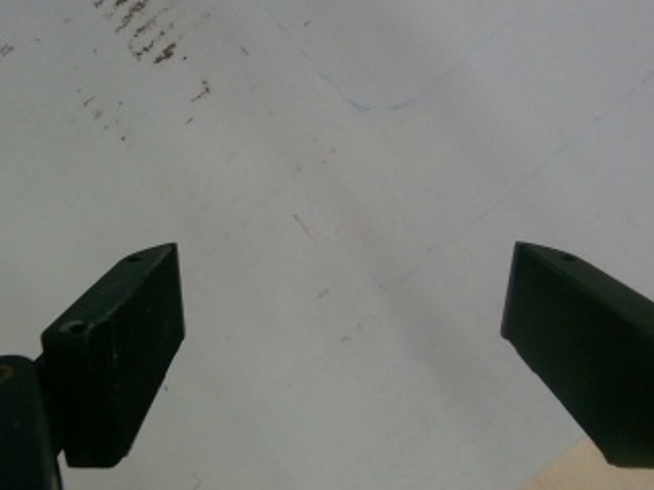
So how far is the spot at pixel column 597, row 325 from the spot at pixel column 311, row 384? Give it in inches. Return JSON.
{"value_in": 7.2}
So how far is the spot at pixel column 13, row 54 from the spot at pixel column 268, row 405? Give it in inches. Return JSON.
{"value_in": 10.4}
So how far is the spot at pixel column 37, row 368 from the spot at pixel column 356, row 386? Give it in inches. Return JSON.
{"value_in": 7.6}
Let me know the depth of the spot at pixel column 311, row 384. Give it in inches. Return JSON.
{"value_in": 9.5}
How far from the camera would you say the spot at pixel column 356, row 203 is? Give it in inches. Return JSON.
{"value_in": 9.7}
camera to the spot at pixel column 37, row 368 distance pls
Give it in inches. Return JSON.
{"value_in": 2.6}
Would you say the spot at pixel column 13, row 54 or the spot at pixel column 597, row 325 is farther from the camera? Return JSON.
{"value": "spot at pixel column 13, row 54"}
